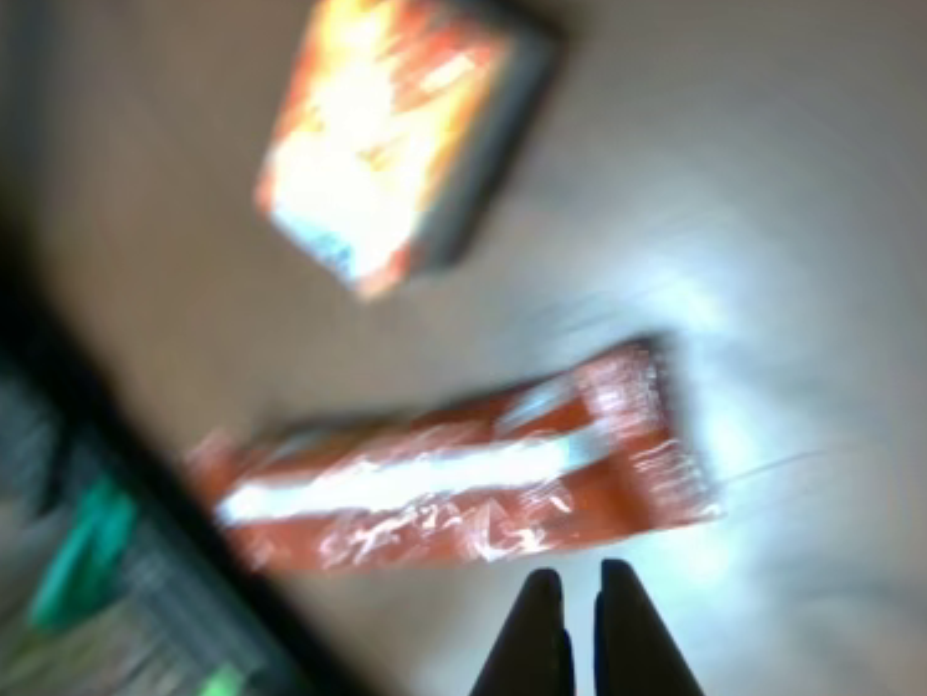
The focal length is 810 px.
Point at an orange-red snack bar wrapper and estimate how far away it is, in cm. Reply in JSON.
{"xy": [550, 466], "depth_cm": 21.2}
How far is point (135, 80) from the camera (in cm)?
28.8
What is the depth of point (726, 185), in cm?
18.6
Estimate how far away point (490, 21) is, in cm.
18.8
